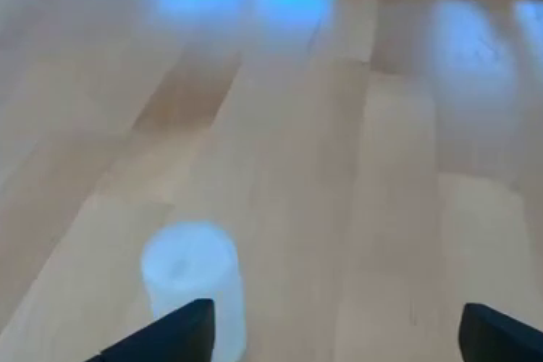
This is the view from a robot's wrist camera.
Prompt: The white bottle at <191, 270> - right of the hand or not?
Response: no

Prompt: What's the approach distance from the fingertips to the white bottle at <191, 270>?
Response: 4.2 cm

